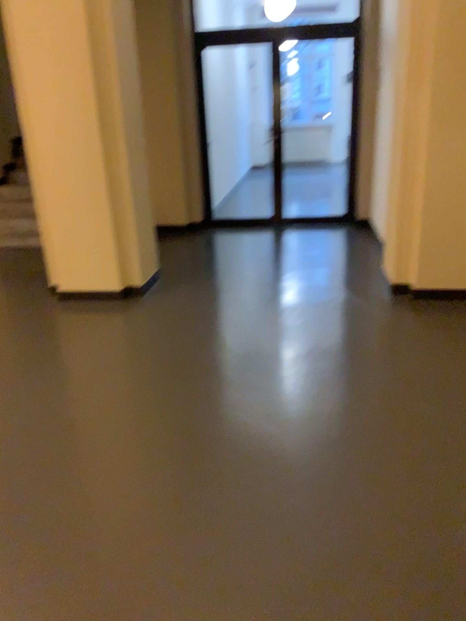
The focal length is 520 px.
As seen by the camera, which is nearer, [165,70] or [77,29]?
[77,29]

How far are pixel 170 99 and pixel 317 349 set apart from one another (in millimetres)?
2374

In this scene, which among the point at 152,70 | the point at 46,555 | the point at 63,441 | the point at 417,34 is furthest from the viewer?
the point at 152,70

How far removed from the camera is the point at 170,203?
4422 millimetres

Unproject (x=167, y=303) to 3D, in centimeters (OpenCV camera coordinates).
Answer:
(-50, 0, 401)

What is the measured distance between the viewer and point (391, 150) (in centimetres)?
377

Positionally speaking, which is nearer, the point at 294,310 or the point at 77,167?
the point at 294,310

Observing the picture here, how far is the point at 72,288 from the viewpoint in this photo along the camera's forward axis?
14.1 feet

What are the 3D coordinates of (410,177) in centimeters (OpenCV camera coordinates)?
(126, -90, 368)

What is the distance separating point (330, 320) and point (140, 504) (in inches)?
76.5

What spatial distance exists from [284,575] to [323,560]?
0.15m

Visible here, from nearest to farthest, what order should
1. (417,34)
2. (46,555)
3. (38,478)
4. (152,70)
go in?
(46,555), (38,478), (417,34), (152,70)

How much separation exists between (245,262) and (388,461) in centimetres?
269

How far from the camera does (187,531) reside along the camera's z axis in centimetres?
185

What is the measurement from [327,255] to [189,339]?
1875mm

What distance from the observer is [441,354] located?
288 centimetres

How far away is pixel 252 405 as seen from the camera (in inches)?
102

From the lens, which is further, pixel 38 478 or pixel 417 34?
pixel 417 34

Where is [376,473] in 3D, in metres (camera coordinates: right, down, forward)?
(0.58, 0.68, 2.10)

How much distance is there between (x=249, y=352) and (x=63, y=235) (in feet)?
6.29

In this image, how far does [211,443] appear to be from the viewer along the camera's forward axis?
2.29m

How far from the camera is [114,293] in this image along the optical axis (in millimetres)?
4246

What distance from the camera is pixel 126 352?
331 cm
